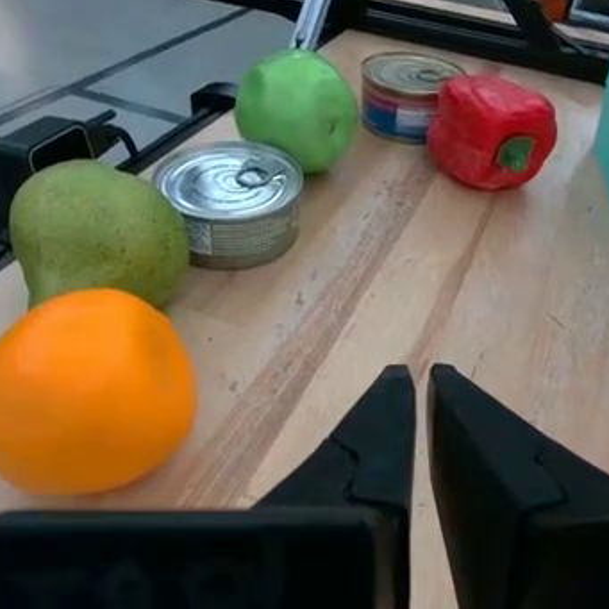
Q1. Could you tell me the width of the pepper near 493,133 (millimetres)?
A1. 84 millimetres

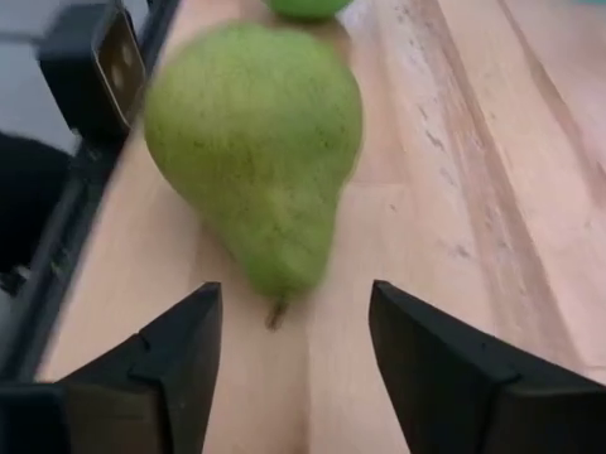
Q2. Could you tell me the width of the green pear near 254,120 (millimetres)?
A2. 69 millimetres

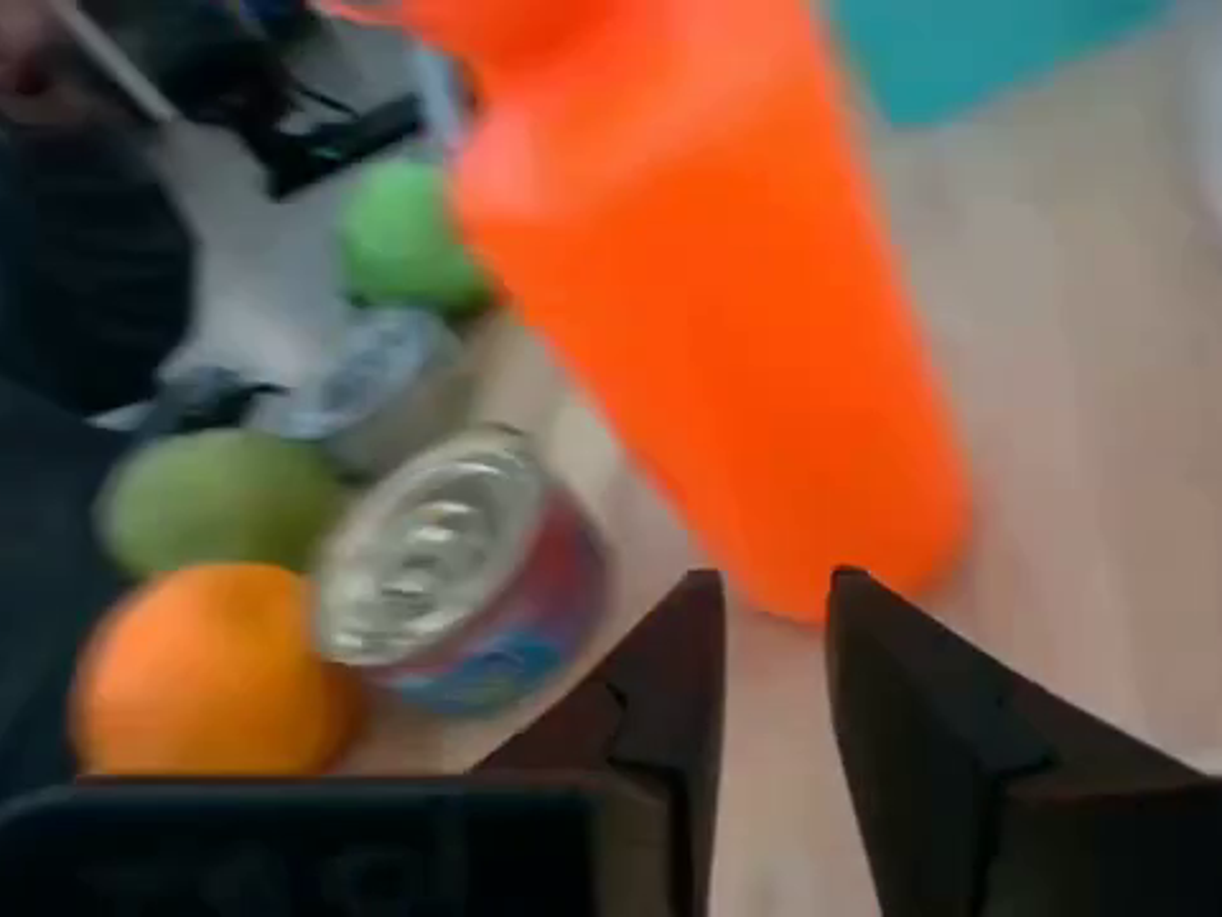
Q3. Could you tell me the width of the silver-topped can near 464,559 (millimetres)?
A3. 76 millimetres

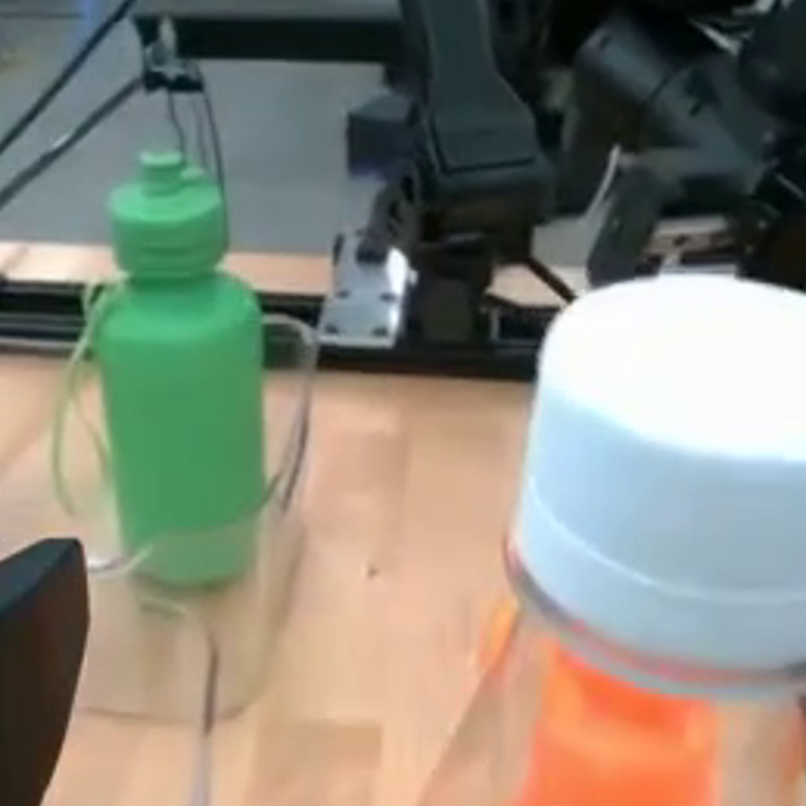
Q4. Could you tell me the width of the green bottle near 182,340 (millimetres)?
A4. 68 millimetres

